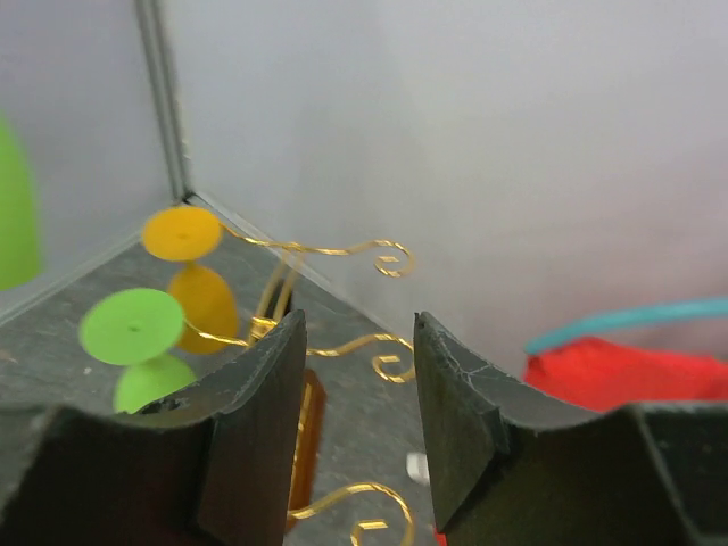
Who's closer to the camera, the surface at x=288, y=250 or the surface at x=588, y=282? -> surface at x=588, y=282
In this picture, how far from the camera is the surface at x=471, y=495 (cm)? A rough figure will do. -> 7
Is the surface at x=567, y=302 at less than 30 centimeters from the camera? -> no
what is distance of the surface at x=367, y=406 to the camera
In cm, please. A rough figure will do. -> 63
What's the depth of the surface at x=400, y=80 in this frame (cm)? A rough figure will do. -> 47
